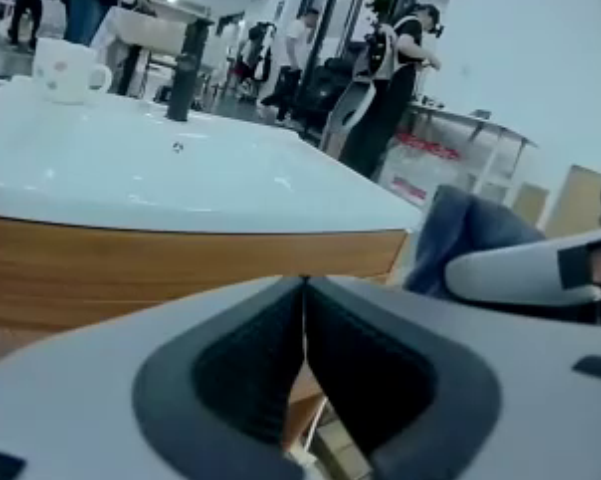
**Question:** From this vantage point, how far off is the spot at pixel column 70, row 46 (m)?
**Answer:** roughly 0.305 meters

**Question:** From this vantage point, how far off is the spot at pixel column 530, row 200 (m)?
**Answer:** roughly 1.905 meters

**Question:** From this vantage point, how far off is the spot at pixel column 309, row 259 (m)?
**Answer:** roughly 0.354 meters

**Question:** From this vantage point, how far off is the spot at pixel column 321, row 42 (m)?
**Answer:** roughly 4.026 meters

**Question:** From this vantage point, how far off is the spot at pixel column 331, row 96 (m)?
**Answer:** roughly 2.701 meters

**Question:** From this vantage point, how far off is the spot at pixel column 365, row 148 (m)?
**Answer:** roughly 2.097 meters

